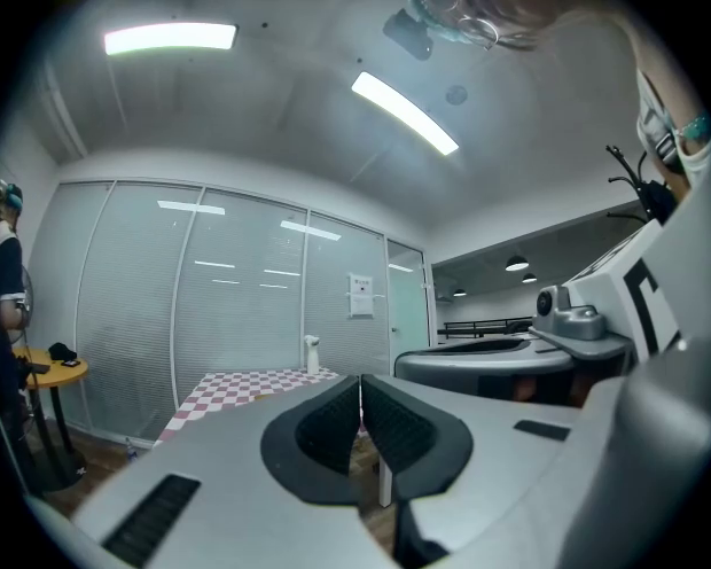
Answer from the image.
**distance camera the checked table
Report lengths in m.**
0.93m

